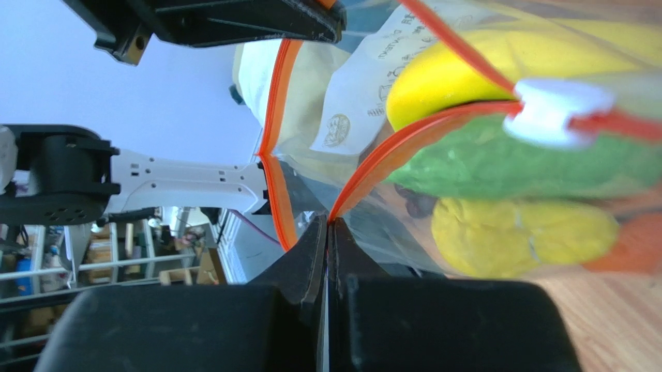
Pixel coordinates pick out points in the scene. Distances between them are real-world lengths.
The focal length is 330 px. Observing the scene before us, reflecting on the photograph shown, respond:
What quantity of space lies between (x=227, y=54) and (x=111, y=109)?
0.25 m

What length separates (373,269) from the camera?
0.09m

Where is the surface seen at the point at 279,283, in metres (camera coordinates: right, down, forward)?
(-0.011, 0.023, 0.077)

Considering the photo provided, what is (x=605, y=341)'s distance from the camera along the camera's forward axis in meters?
0.28

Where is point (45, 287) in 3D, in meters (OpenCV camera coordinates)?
(-3.044, 1.111, 3.567)

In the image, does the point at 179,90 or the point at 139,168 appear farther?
the point at 179,90

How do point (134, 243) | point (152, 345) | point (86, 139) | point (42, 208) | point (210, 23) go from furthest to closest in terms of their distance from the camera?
point (134, 243)
point (86, 139)
point (42, 208)
point (210, 23)
point (152, 345)

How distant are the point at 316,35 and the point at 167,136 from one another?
672 millimetres

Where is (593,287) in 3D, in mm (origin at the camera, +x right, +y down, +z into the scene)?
(234, 90, 290)

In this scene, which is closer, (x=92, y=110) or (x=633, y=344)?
(x=633, y=344)

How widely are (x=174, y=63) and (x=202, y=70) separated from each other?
5.4 centimetres

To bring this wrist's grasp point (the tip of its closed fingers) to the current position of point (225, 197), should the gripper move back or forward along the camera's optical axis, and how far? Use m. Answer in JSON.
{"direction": "forward", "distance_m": 0.312}

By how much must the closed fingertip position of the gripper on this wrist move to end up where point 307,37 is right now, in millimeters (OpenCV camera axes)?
(-9, -88, 11)

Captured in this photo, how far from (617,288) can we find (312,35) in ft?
1.05

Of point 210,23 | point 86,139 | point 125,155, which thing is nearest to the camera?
point 210,23

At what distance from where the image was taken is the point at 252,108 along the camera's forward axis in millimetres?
555

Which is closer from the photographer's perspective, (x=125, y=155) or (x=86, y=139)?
(x=86, y=139)

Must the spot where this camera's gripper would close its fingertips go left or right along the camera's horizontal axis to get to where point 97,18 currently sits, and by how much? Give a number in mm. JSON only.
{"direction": "left", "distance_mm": 96}

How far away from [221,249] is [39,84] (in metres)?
0.67

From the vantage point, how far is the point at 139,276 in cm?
402.3

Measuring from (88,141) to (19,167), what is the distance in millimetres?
67

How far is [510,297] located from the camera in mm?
33

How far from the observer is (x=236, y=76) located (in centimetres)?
61.3

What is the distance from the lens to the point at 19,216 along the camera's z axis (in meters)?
0.32

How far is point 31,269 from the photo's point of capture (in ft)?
11.16

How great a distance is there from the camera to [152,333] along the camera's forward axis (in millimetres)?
31

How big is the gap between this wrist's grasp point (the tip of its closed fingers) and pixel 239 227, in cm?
85.5
